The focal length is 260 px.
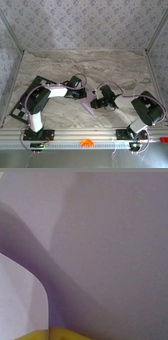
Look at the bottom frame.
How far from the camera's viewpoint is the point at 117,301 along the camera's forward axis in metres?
0.089

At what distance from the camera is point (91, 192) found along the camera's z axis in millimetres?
93

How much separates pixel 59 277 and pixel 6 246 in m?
0.034

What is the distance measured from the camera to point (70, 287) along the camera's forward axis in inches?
3.93

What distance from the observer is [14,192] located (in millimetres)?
115

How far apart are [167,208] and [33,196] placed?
0.184ft

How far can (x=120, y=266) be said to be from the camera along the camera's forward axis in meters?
0.088

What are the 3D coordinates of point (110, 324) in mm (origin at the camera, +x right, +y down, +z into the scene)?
(9, 23, 91)

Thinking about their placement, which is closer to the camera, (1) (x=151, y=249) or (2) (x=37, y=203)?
(1) (x=151, y=249)

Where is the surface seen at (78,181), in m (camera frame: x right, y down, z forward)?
(-0.002, -0.028, 0.095)

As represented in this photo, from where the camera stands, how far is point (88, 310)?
9.6 centimetres

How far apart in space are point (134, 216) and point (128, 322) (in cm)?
3.5

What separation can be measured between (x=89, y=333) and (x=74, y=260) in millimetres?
27

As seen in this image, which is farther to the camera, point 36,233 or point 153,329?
point 36,233

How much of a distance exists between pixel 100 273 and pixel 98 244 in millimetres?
10

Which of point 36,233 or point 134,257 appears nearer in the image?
point 134,257

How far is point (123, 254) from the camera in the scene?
0.286 feet

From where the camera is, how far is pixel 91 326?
0.312ft

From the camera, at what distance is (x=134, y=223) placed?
3.34 inches

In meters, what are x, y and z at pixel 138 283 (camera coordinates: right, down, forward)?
(0.017, 0.009, 0.085)
